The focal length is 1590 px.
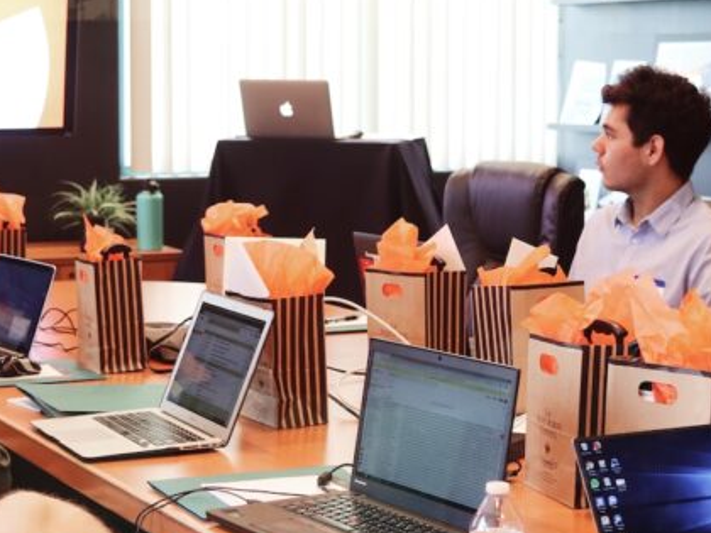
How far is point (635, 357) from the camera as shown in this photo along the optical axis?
87.7 inches

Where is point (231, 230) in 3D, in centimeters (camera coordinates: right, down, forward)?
(-29, -8, 374)

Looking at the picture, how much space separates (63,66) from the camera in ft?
19.5

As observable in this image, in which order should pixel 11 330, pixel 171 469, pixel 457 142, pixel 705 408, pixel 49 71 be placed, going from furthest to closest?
pixel 457 142 → pixel 49 71 → pixel 11 330 → pixel 171 469 → pixel 705 408

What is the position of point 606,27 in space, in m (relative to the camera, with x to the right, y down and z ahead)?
(1.01, -0.96, 6.37)

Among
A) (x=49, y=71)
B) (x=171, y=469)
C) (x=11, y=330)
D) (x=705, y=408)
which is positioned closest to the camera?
(x=705, y=408)

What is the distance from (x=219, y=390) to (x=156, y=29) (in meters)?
3.83

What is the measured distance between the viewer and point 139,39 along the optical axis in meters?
6.31

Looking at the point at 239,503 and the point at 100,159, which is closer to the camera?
the point at 239,503

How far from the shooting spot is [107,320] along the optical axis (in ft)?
10.8

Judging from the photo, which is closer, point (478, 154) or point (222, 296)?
point (222, 296)

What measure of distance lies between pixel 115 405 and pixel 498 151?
13.7 ft

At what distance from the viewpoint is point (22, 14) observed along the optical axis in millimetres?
5810

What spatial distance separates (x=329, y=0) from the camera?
22.2ft

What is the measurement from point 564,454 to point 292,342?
0.67 meters

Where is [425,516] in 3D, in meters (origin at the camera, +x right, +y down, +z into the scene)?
(0.10, 0.34, 2.17)

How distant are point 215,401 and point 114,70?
12.2 feet

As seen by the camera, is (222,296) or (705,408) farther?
(222,296)

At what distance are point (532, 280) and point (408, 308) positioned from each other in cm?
35

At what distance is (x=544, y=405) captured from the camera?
2.29 meters

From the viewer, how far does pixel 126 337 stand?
3320mm

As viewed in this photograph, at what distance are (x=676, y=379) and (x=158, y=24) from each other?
4.53 m

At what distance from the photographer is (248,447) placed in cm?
266
